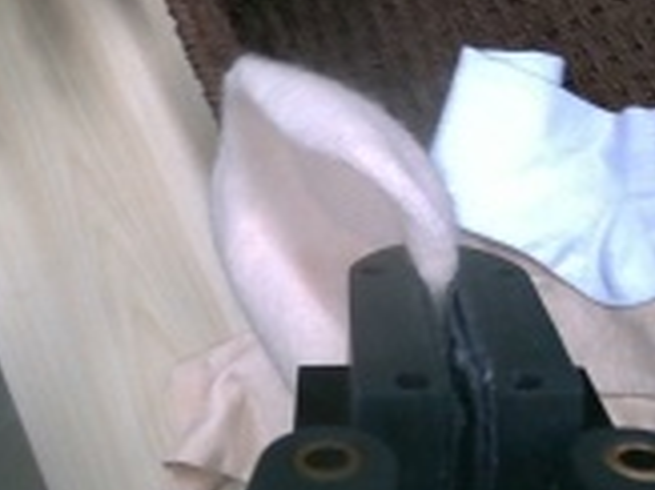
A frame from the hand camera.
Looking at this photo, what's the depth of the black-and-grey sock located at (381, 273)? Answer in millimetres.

not in view

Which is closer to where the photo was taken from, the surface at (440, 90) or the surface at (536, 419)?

the surface at (536, 419)

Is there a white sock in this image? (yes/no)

yes

